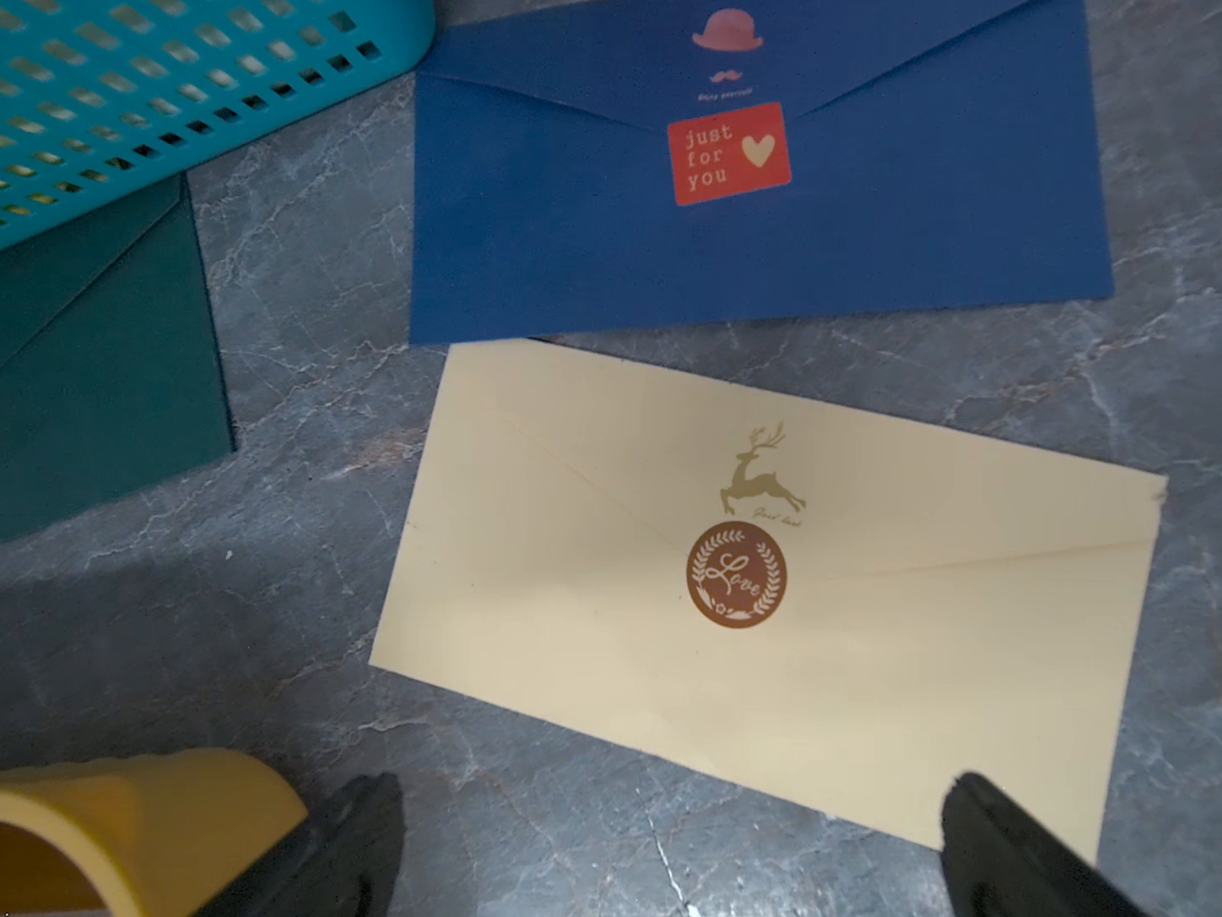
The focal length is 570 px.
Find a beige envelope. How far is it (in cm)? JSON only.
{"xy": [753, 679], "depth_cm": 17.1}
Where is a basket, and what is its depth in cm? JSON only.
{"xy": [49, 109], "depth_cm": 16.5}
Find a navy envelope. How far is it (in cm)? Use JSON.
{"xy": [753, 249], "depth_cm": 18.0}
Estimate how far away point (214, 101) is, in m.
0.182
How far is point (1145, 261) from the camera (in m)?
0.166
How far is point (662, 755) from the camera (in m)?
0.172
